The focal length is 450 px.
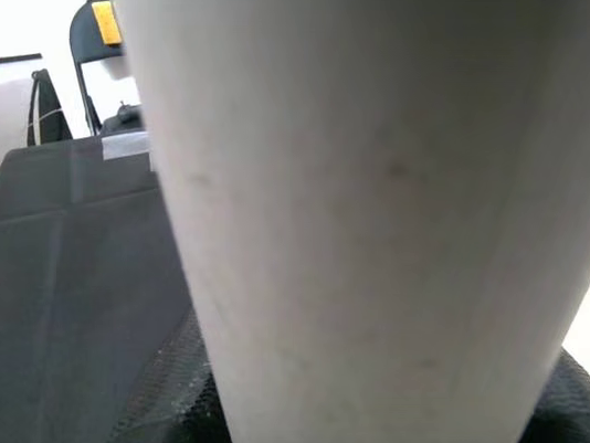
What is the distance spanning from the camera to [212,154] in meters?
0.041

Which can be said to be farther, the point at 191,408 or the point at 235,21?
the point at 191,408

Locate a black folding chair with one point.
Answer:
[85, 35]

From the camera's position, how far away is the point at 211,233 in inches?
1.81

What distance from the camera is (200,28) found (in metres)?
0.035

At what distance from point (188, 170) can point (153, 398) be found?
0.032 meters

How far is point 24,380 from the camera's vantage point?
1.050 ft

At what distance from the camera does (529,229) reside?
0.128ft

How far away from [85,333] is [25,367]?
4.4cm

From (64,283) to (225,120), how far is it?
1.353 feet

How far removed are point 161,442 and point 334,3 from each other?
5.2cm

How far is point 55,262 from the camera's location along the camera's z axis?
0.419 meters

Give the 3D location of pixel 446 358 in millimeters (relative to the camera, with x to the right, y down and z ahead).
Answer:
(16, 15, 47)

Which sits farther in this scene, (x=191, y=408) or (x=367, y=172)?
(x=191, y=408)

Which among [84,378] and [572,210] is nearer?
[572,210]

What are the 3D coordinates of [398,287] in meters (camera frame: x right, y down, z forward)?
(0.010, 0.006, 0.042)

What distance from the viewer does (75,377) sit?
318 mm

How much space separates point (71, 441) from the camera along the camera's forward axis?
0.282m
